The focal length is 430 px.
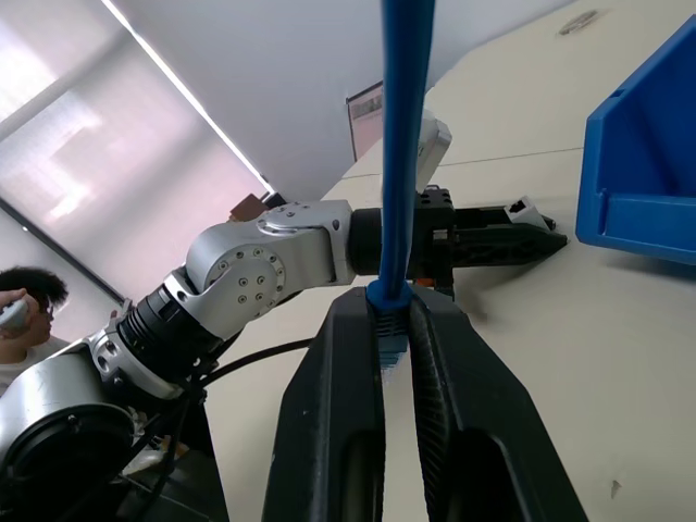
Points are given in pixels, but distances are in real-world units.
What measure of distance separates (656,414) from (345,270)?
176 millimetres

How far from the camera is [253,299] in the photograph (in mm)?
259

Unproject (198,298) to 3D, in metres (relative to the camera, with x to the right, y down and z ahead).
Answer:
(-0.084, 0.020, 0.248)

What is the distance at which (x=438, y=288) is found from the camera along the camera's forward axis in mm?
272

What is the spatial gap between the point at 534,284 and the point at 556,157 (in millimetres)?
148

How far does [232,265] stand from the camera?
24.6cm

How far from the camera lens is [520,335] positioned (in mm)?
253

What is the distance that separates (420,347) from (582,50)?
55.1 cm

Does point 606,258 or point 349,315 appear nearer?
point 349,315

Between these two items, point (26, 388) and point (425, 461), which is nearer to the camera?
point (425, 461)

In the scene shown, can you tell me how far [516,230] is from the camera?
27.1 cm

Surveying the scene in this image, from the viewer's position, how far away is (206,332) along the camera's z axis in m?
0.26

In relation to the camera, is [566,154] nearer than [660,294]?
No

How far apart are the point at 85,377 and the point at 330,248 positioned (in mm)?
168

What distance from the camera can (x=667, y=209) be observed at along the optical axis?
185 mm

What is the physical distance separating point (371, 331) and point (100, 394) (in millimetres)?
243

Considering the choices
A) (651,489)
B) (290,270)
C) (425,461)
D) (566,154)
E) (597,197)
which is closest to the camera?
(425,461)

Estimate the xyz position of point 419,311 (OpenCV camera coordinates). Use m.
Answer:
(0.015, 0.009, 0.083)

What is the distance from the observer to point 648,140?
0.22m

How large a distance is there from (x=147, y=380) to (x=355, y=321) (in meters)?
0.23

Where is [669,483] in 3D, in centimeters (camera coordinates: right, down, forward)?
(12.0, 8.1, 15.8)

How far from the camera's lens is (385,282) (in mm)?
89

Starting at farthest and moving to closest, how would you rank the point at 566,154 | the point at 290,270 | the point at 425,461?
the point at 566,154
the point at 290,270
the point at 425,461
